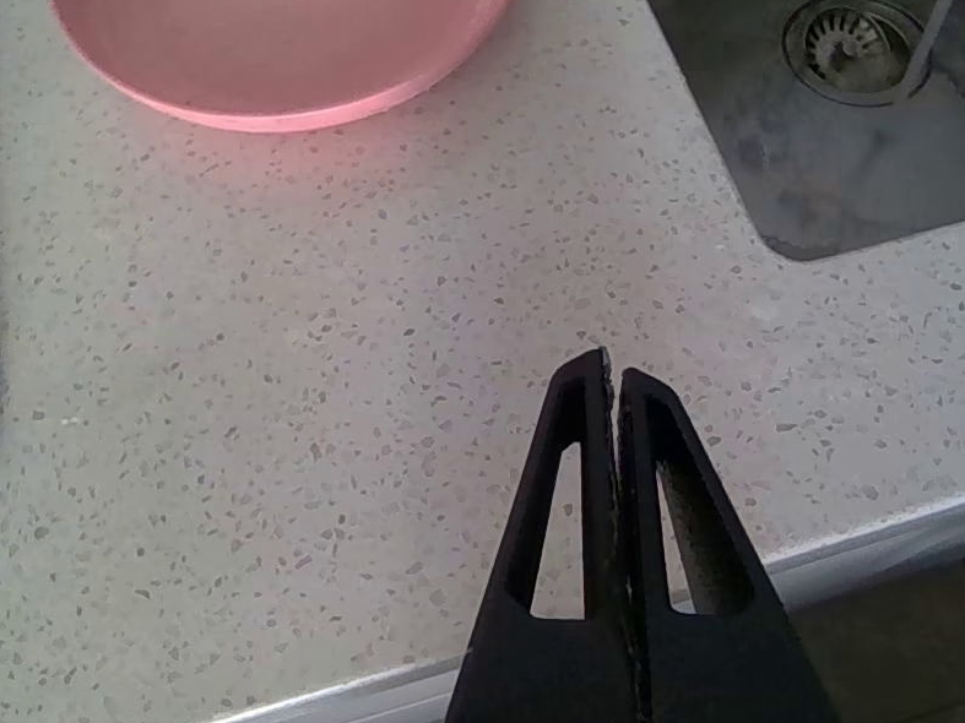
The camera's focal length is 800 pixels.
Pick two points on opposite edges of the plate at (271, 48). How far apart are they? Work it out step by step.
Physical size ≈ 15.1 cm
Opposite edges: (72, 48), (476, 48)
Size in pixels = 476 - 72 = 404 px
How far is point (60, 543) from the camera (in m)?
0.26
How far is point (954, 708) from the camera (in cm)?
104.0
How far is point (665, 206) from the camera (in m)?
0.31
